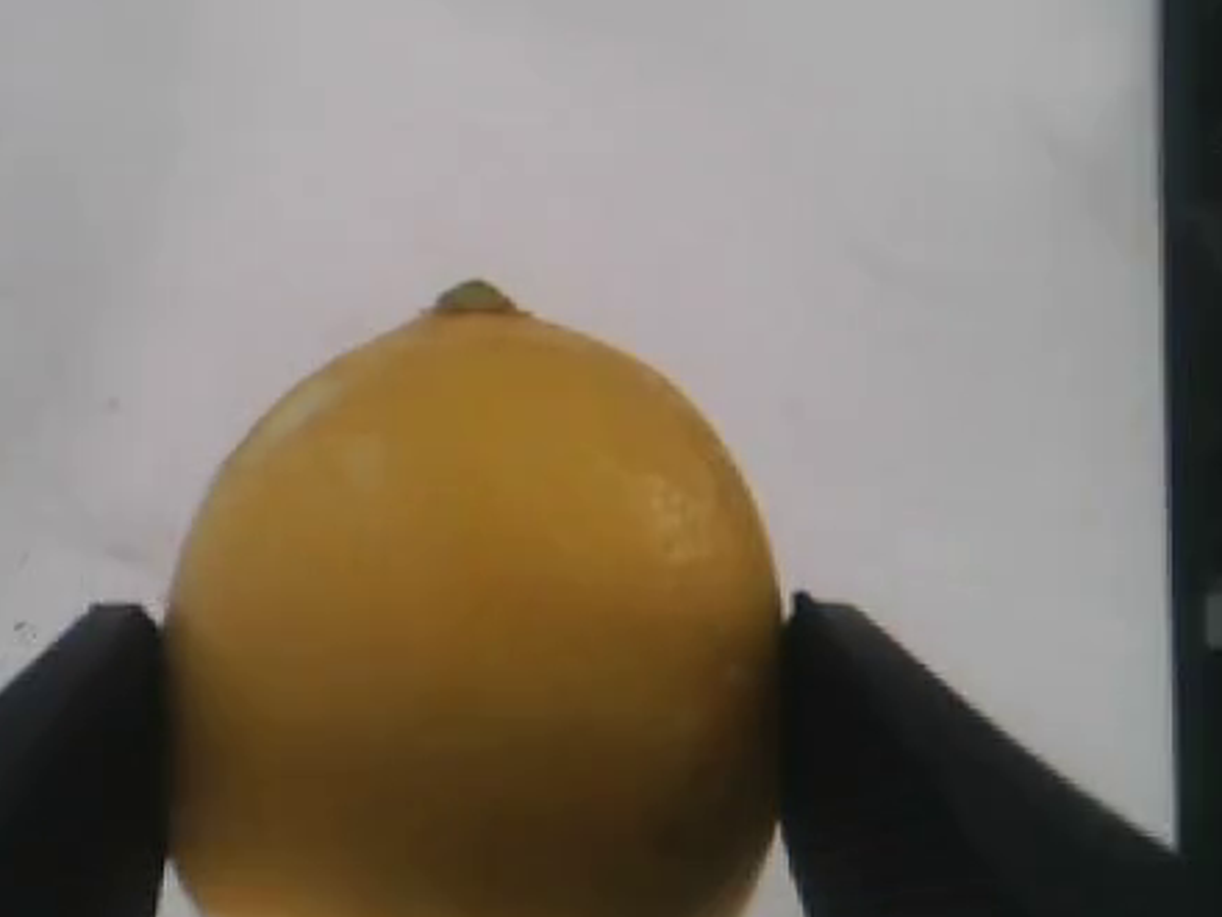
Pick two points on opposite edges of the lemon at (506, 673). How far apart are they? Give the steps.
True size: about 4.8 cm
Opposite edges: (170, 673), (773, 673)
Apparent size = 773 - 170 = 603 px
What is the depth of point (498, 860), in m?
0.097
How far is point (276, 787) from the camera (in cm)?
10.1
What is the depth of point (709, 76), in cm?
43.6
